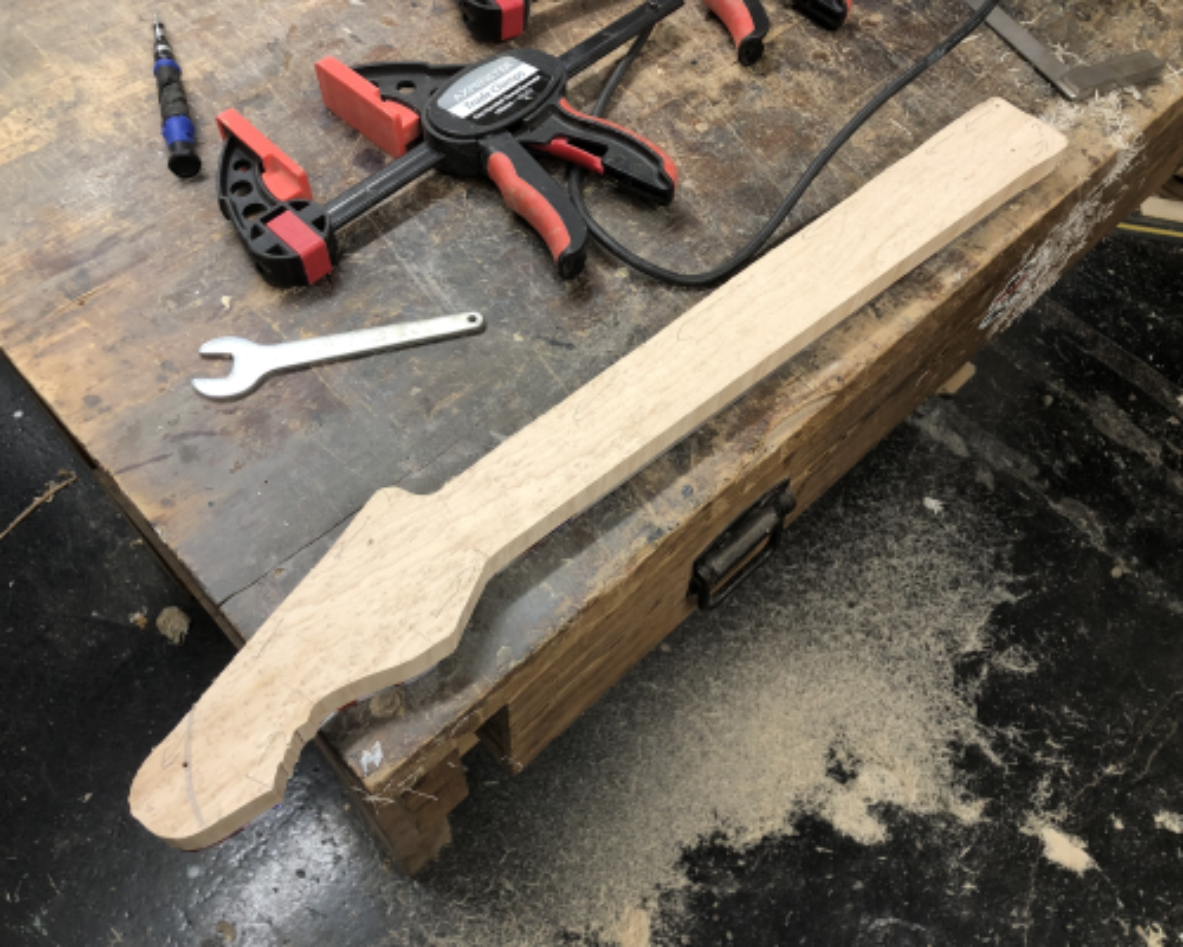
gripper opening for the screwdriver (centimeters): 1.7
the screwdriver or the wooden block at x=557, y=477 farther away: screwdriver
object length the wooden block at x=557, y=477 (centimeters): 60.0
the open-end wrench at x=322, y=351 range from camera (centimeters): 74.4
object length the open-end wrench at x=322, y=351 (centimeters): 17.5
